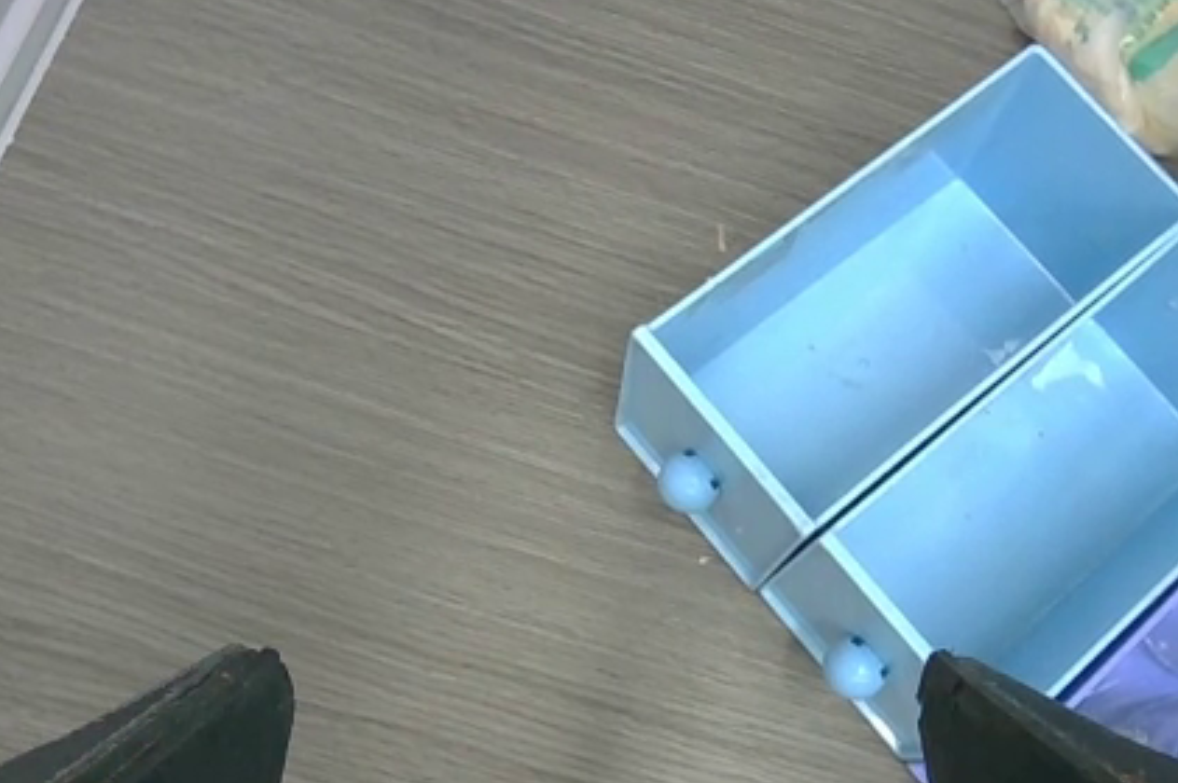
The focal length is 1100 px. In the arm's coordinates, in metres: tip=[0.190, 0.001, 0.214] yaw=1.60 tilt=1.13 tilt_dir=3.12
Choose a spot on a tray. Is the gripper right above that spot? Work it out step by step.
Tray: pixel (849, 625)
Where the gripper would land: (538, 764)
Offset right in the image ≈ 0.087 m
Offset up in the image ≈ 0.037 m
Image right, in the arm's axes = (cos(yaw), sin(yaw)) = (cos(1.60), sin(1.60)) = (-0.029, 1.000)
Image up, in the arm's axes = (-sin(yaw), cos(yaw)) = (-1.000, -0.029)
Move = offset right * image right + offset up * image up = 0.087 * (-0.029, 1.000) + 0.037 * (-1.000, -0.029) = (-0.040, 0.086) m
Target = tip + move = (0.190, 0.001) + (-0.040, 0.086) = (0.150, 0.087) m
Distance to move = sqrt((-0.040)^2 + 0.086^2) = 0.095 m
Lined up (within 0.02 m)? 0.095 >= 0.02, so no
